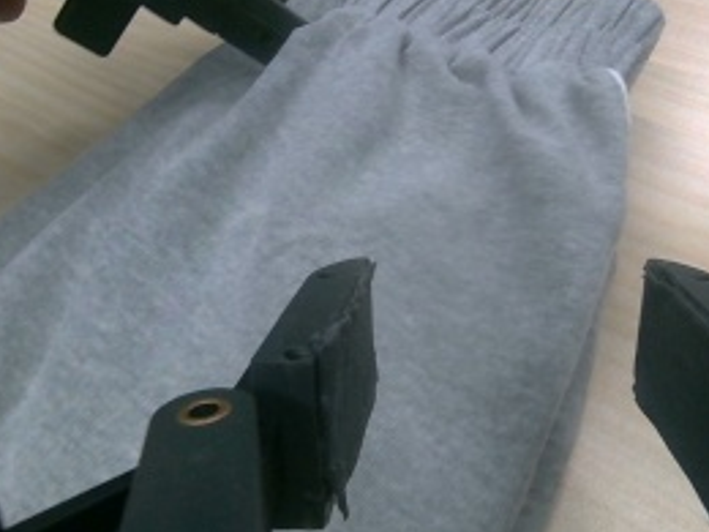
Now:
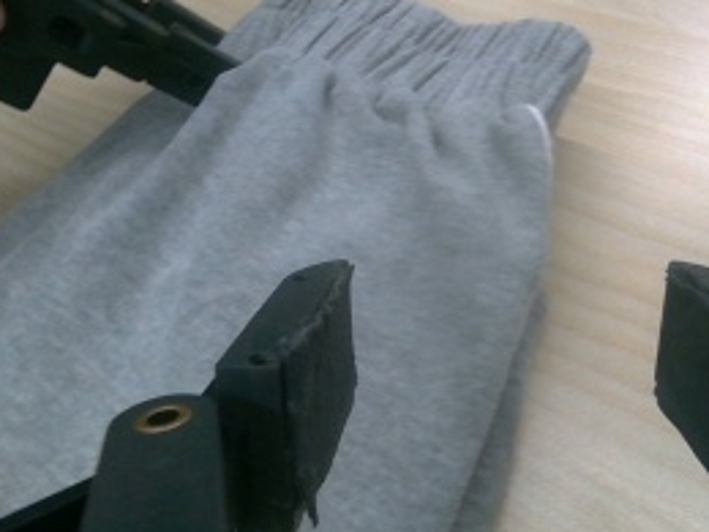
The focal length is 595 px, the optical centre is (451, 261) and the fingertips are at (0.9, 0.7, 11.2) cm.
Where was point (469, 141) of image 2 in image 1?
[550, 100]
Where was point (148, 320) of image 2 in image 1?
[224, 261]
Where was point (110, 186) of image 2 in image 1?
[186, 132]
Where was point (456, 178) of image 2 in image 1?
[541, 133]
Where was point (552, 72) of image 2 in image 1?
[628, 40]
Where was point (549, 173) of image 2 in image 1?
[629, 133]
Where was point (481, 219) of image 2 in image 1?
[568, 171]
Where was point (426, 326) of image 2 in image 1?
[510, 272]
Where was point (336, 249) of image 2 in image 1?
[416, 198]
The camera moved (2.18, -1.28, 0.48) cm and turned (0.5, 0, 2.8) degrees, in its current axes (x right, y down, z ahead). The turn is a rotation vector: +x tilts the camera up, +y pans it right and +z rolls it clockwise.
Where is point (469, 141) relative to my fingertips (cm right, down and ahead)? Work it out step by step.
In image 1: (550, 100)
Lens distortion: small
With the camera's turn undone = (550, 100) rotated by (-0.5, 0, -2.8) degrees = (542, 101)
Disparity in x = 542 - 469 = 73 px
Pixels from centre = 542 - 451 = 91 px
Depth = (focal length * move right - pixels from centre * move ahead) / disparity = (595 * 2.18 - 91 * 0.48) / 73 = (1297.1 - 43.68) / 73 = 1253.42 / 73 = 17.2 cm
Right of the camera = (x - centre x) * depth / focal length = (469 - 451) * 17.2 / 595 = 0.5 cm
Down from the camera = (y - centre y) * depth / focal length = (141 - 261) * 17.2 / 595 = -3.5 cm
Offset = (right, down, depth) - fingertips = (0.5, -3.5, 17.2) - (0.9, 0.7, 11.2) = (-0.4, -4.2, 6.0) cm
Is that point where the fingertips would close? no
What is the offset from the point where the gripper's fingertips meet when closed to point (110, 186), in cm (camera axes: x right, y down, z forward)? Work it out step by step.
In image 1: (186, 132)
Lens distortion: small
With the camera's turn undone = (186, 132) rotated by (-0.5, 0, -2.8) degrees = (181, 150)
Disparity in x = 181 - 110 = 71 px
Pixels from centre = 181 - 451 = -270 px
Depth = (focal length * move right - pixels from centre * move ahead) / disparity = (595 * 2.18 - (-270) * 0.48) / 71 = (1297.1 - (-129.6)) / 71 = 1426.7 / 71 = 20.1 cm
Right of the camera = (x - centre x) * depth / focal length = (110 - 451) * 20.1 / 595 = -11.5 cm
Down from the camera = (y - centre y) * depth / focal length = (186 - 261) * 20.1 / 595 = -2.5 cm
Offset = (right, down, depth) - fingertips = (-11.5, -2.5, 20.1) - (0.9, 0.7, 11.2) = (-12.4, -3.2, 8.9) cm
Is that point where the fingertips would close? no
